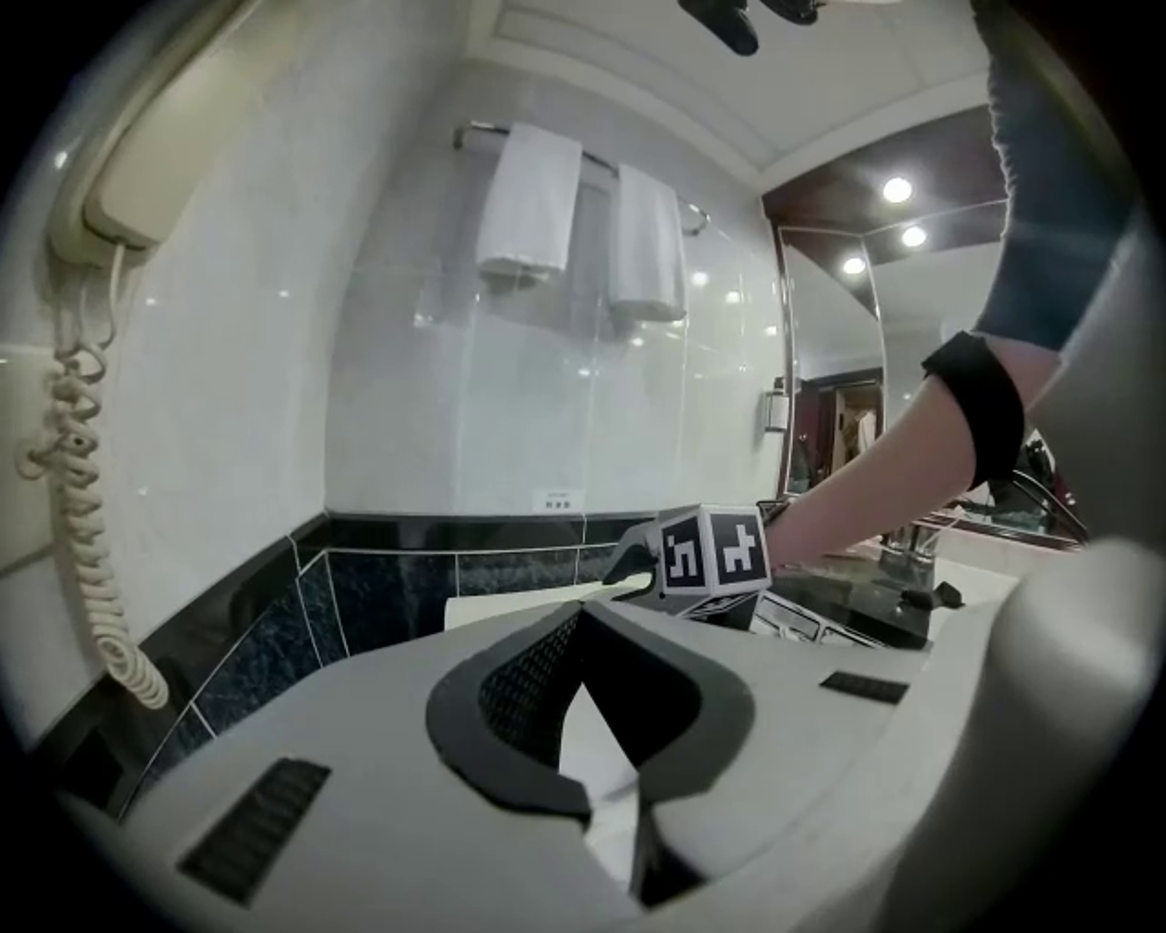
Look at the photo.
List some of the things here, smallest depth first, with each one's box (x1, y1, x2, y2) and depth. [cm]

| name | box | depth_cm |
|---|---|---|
| white towel | [610, 164, 687, 321] | 42.4 |
| wall-mounted soap dispenser | [762, 377, 791, 434] | 68.6 |

